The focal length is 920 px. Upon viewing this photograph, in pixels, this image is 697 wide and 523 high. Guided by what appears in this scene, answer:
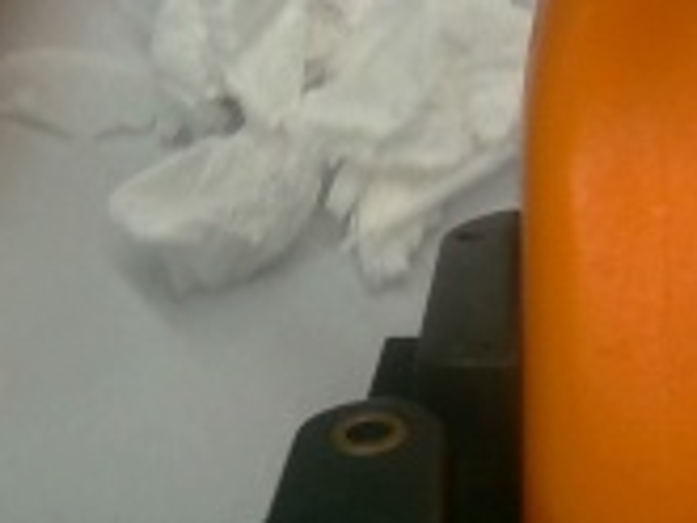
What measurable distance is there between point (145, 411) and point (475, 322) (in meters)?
0.151

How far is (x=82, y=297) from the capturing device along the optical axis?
0.796ft

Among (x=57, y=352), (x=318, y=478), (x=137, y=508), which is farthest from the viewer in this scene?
(x=57, y=352)

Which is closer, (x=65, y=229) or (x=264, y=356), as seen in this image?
(x=264, y=356)

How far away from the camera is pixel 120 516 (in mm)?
211

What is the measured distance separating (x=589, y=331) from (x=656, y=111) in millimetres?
21

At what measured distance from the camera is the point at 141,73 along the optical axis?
27.1cm

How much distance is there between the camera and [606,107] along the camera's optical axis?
80mm

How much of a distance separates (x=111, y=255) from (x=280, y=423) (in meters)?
0.068

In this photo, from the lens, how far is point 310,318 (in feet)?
0.732

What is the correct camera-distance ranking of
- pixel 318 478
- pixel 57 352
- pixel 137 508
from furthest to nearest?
pixel 57 352
pixel 137 508
pixel 318 478

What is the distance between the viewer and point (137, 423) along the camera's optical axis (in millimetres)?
221

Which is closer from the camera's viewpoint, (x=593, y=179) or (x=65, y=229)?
(x=593, y=179)

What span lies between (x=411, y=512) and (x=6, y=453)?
0.597 ft

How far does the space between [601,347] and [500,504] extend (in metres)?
0.017

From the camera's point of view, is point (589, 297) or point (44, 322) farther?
point (44, 322)

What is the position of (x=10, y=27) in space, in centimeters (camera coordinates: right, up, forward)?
(-9.9, 7.1, 30.1)

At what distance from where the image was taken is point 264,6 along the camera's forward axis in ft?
0.736

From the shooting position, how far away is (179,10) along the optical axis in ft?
0.798

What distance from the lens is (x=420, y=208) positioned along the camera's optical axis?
21.5cm

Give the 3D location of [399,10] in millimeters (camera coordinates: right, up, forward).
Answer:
(13, 60, 218)

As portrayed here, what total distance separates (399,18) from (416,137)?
30 millimetres

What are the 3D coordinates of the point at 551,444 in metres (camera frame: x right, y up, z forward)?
(0.016, -0.015, 0.072)
